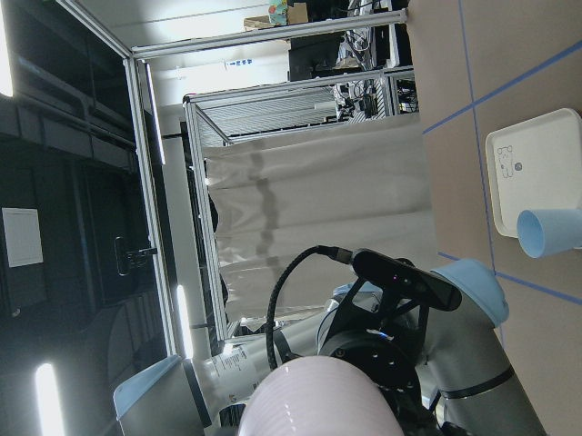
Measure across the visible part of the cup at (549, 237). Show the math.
True size ~ 6.8 cm
Opposite edges: (549, 210), (550, 254)
Apparent size = sqrt((550 - 549)**2 + (254 - 210)**2) = 44 px
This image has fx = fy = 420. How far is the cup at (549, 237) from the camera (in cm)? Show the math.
Distance from the camera = focal length * true size / apparent size = 420 * 6.8 / 44 = 64.9 cm
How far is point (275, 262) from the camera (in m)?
2.000
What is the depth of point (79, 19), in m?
1.074
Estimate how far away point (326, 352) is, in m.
0.335
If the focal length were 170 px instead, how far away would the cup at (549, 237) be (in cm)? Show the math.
Distance from the camera = focal length * true size / apparent size = 170 * 6.8 / 44 = 26.3 cm
